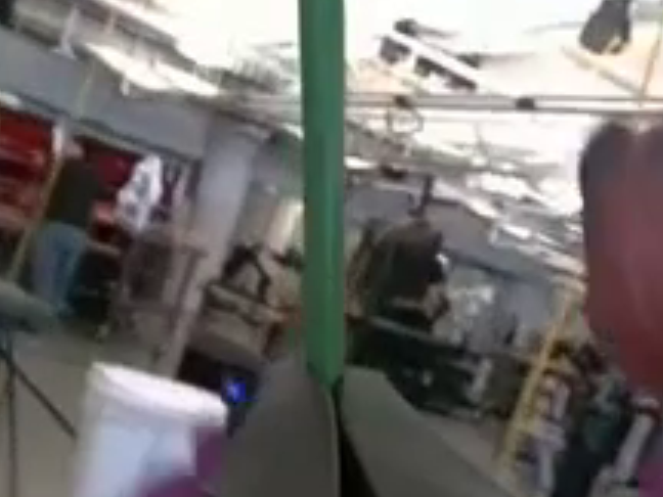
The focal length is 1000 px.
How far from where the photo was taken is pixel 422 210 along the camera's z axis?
5.036 meters

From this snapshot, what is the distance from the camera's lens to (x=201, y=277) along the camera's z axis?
5032mm

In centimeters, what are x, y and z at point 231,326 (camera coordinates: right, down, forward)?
(-52.0, 40.1, 505.4)

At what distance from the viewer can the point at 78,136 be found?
15.901ft

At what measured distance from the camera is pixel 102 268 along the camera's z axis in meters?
4.912

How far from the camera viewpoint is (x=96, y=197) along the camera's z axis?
4875mm

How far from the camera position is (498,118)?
5.001m

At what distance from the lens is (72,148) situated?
483.0cm

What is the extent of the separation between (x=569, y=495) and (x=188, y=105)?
8.683 ft

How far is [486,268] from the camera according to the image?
16.133 ft

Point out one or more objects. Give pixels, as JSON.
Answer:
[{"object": "thin green stem", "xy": [317, 148]}]

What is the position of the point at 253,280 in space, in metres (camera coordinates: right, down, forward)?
(-0.411, 0.166, 5.075)
